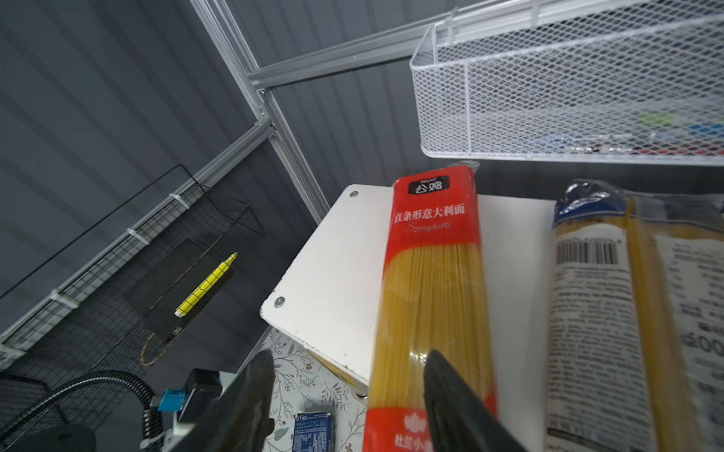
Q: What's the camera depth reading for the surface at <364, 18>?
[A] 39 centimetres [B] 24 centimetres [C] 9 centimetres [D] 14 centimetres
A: A
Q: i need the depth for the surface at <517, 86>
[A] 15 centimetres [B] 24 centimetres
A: B
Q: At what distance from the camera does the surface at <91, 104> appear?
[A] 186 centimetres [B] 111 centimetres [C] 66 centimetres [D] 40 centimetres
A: D
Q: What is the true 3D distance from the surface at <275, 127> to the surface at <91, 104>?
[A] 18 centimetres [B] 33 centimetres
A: B
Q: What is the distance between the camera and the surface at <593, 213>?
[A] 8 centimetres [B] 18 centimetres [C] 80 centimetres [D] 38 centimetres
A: B
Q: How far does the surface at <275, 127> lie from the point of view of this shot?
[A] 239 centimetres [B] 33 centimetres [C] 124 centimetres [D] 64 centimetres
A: D
